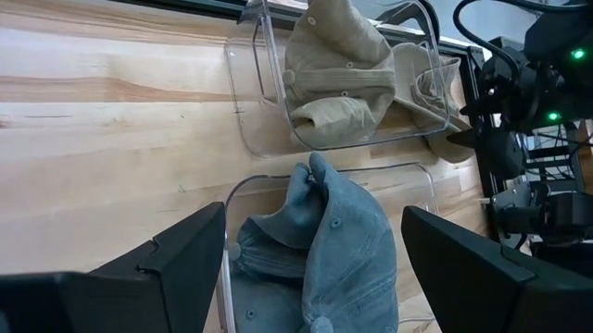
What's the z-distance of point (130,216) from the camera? Approximately 0.258 m.
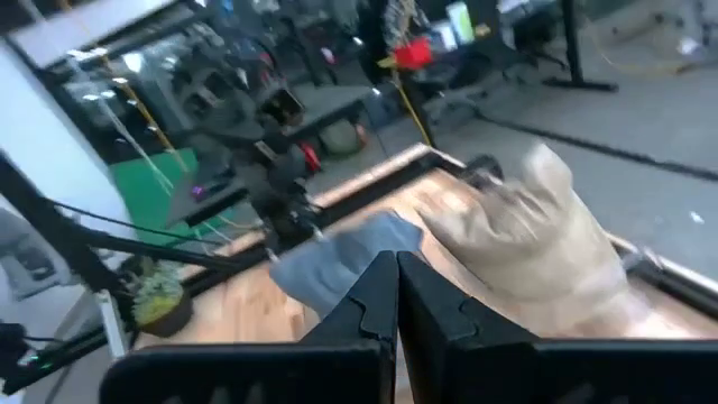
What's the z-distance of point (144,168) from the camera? Approximately 3.306 m.
